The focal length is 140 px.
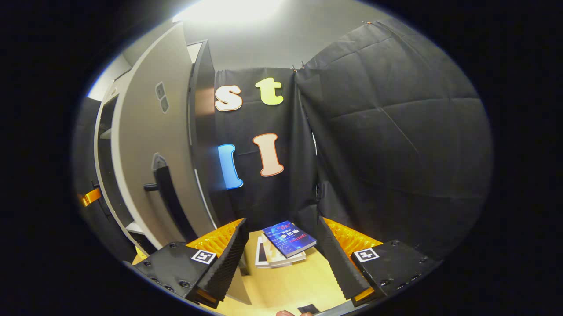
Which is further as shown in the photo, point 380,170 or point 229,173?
point 229,173

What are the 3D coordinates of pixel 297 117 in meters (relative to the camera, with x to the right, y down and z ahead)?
(0.111, -0.375, 1.011)

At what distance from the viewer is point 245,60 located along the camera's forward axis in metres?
0.883

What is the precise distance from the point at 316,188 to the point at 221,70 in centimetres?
127.0

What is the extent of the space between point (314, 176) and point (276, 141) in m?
0.393

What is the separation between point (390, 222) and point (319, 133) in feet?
2.473

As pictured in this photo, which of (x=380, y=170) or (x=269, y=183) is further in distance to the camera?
(x=269, y=183)

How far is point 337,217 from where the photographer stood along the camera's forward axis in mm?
862

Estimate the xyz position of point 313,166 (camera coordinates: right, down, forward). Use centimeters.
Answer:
(22.3, 4.8, 99.5)

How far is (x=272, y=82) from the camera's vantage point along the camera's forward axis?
3.129 ft

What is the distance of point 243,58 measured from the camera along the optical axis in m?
0.874

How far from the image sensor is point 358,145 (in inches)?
23.99

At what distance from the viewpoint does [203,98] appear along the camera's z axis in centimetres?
36.6

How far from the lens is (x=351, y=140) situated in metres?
0.645

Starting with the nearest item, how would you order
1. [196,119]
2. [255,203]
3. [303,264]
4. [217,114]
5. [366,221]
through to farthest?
[196,119] → [303,264] → [366,221] → [217,114] → [255,203]

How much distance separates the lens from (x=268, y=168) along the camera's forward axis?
95.8 cm

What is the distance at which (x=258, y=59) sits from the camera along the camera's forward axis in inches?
36.27

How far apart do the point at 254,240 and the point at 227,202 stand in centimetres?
39.4

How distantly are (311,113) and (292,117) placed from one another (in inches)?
6.21

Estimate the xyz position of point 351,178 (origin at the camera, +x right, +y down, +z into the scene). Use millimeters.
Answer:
(385, 113, 718)

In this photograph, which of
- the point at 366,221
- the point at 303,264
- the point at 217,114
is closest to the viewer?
the point at 303,264
